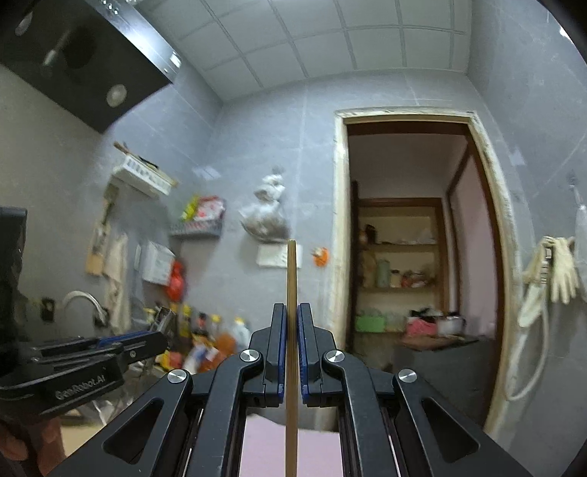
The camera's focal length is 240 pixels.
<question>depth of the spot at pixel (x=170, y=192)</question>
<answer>1.029 metres.</answer>
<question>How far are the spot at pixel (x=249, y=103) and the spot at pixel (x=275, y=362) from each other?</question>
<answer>1.544 metres.</answer>
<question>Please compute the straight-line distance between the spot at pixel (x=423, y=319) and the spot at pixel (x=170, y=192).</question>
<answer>1.970 metres.</answer>
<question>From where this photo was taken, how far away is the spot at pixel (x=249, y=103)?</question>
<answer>1.299 metres.</answer>
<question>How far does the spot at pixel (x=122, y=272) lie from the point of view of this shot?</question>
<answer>0.710 metres.</answer>
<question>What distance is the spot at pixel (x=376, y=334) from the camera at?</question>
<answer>1.860 metres.</answer>
